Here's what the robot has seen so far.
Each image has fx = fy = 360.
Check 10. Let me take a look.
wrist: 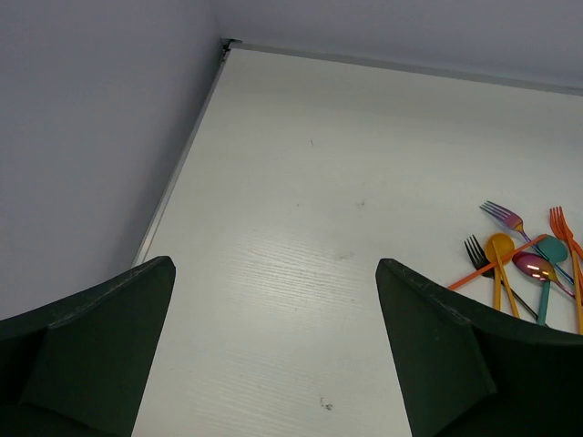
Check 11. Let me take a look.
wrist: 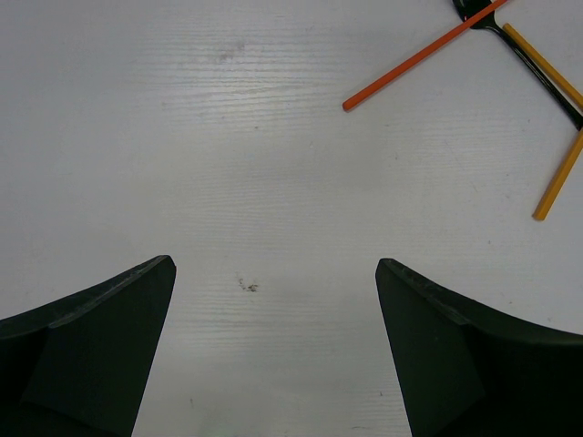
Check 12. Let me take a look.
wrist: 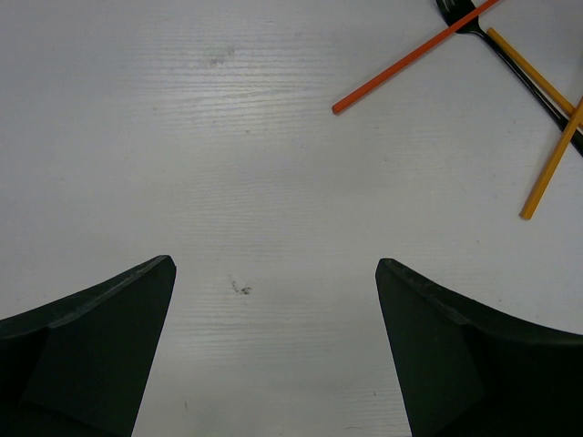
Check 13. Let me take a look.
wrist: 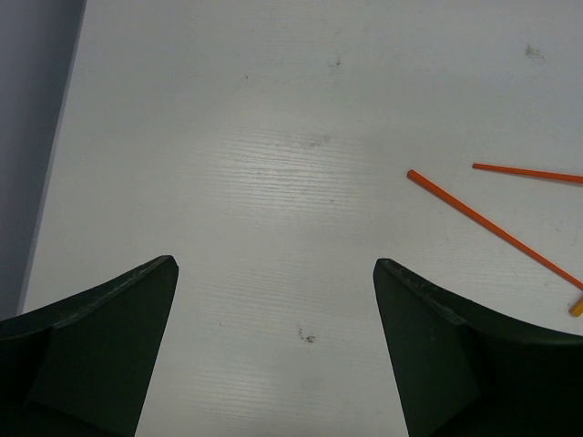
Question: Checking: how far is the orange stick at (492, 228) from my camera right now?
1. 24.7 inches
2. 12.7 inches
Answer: 2.

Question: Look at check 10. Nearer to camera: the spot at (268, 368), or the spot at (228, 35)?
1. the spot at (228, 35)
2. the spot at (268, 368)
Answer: 2.

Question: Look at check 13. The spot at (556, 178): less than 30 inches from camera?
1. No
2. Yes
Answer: 2.

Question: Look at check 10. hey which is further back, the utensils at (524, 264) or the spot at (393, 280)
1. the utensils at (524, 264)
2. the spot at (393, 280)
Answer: 1.

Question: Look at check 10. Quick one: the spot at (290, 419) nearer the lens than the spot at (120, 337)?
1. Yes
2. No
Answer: 2.

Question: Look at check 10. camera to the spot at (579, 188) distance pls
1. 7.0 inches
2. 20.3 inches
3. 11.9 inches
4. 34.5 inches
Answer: 2.

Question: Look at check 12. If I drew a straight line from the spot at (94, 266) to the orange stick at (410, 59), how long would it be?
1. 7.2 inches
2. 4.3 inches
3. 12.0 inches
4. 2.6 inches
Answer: 3.

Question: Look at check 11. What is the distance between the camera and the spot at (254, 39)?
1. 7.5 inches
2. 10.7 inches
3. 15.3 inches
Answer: 2.

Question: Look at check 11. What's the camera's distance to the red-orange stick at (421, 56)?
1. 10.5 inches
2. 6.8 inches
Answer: 1.

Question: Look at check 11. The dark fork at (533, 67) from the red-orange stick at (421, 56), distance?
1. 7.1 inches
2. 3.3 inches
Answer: 2.

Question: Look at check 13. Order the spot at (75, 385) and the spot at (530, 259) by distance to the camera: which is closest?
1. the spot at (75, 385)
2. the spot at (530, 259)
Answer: 1.

